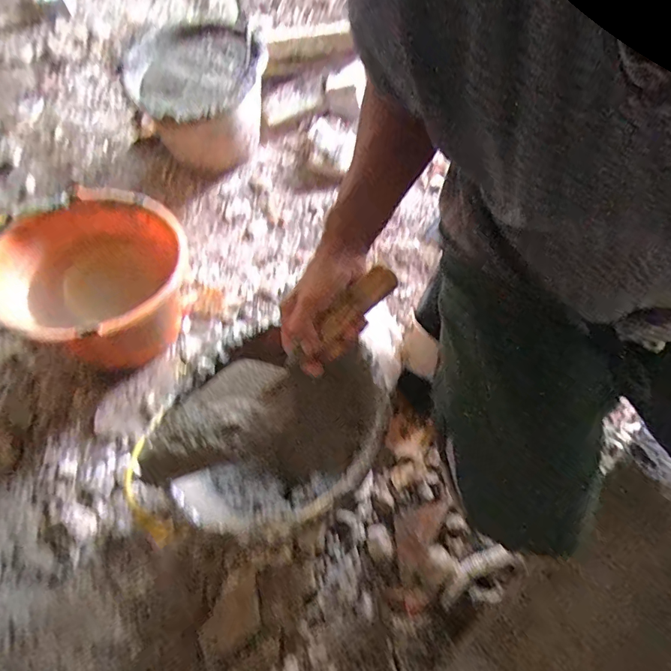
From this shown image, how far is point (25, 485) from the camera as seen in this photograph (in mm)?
737

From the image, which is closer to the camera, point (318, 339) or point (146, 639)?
point (318, 339)

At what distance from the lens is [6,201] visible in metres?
1.080

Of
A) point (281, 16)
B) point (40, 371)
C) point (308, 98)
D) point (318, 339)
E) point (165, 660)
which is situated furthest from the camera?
point (281, 16)

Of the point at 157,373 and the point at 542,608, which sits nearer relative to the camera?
the point at 542,608

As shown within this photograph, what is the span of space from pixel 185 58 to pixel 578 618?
112.1cm

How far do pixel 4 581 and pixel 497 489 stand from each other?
722mm

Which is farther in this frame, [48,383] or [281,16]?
[281,16]

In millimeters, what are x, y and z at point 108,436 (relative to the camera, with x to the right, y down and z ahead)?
(-366, 163, 727)

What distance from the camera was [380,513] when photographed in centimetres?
69.5

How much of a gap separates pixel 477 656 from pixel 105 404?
64.4cm

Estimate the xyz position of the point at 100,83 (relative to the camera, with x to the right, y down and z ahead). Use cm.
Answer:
(-57.8, -61.9, 110.9)

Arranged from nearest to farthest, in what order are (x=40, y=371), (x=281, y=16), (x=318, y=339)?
(x=318, y=339), (x=40, y=371), (x=281, y=16)

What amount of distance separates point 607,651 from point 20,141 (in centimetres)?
137.2

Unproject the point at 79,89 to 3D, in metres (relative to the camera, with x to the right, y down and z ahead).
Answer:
(-0.637, -0.613, 1.126)

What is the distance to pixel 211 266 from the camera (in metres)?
0.873

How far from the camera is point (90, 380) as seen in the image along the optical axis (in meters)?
0.761

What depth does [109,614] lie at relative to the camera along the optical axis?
0.640 meters

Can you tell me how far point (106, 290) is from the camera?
0.784 m

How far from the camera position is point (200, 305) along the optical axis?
0.836 metres

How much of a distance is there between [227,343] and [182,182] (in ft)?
1.774

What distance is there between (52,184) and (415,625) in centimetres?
112.6

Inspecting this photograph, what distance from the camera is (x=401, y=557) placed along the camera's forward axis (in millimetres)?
669
